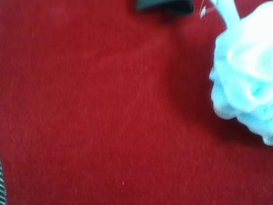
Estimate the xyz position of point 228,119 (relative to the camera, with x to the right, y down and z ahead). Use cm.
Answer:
(9.6, 1.7, 40.3)

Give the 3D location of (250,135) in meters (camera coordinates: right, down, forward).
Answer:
(0.116, 0.033, 0.395)

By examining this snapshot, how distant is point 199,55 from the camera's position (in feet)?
1.46

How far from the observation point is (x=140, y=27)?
0.46 meters

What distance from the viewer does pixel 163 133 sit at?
0.39m

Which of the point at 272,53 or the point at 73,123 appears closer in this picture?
the point at 272,53

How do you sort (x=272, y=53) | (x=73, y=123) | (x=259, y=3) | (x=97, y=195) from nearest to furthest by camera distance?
(x=272, y=53)
(x=97, y=195)
(x=73, y=123)
(x=259, y=3)

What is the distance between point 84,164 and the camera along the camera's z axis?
0.37 metres

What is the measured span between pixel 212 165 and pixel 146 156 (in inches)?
2.55

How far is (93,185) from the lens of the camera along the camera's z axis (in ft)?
1.19

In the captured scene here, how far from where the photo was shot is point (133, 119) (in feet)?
1.31

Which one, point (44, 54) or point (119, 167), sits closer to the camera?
point (119, 167)

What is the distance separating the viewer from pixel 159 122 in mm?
398

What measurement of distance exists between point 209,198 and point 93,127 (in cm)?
13.2

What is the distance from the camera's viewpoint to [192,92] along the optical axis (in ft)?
1.37

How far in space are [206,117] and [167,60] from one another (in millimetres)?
83

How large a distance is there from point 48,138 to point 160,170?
0.381 feet
